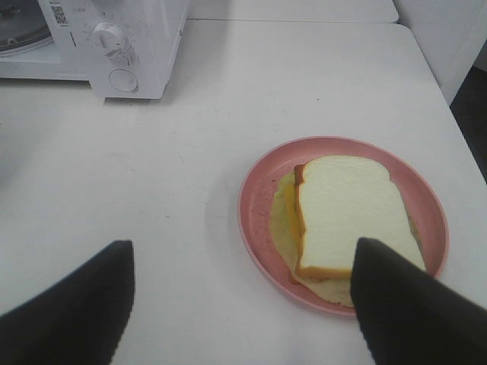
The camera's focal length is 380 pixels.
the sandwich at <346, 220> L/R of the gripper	Right.
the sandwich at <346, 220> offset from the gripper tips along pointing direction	211 millimetres.
